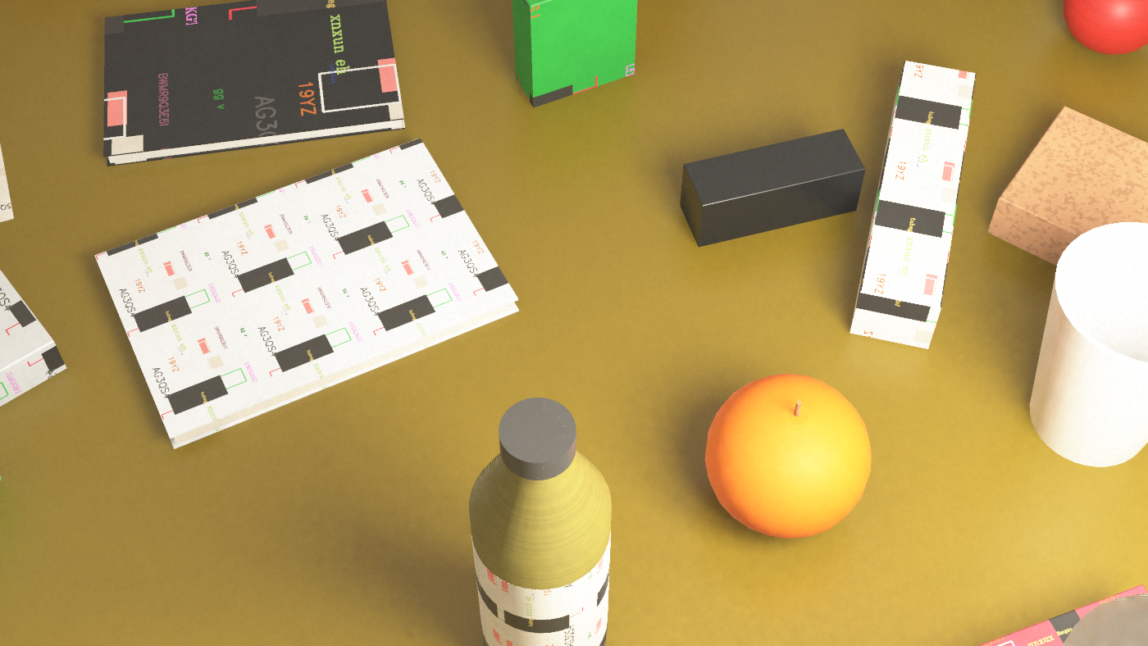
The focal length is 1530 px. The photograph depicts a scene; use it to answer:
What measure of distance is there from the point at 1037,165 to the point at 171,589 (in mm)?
534

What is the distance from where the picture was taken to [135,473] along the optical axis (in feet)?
2.629

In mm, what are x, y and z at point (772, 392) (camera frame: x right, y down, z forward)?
(97, 34, 744)

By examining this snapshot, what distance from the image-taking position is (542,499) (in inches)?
23.76

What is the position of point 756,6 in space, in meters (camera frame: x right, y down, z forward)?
(0.121, -0.210, 1.014)

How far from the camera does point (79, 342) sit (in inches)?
33.52

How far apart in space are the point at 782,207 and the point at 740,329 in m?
0.081

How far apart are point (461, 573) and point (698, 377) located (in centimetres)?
17.2

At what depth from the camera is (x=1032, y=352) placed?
847 mm

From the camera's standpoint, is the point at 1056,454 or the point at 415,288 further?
the point at 415,288

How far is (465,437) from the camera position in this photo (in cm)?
81.4

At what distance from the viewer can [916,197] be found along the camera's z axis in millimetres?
863

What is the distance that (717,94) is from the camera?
0.965 meters

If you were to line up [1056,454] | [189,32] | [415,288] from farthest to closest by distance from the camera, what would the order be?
[189,32], [415,288], [1056,454]

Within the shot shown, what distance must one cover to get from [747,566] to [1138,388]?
0.207 meters

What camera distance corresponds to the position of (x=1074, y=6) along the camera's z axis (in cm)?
96.1

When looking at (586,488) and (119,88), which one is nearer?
(586,488)

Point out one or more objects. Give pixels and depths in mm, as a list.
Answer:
- cup [1084, 374]: 739 mm
- book [302, 289]: 859 mm
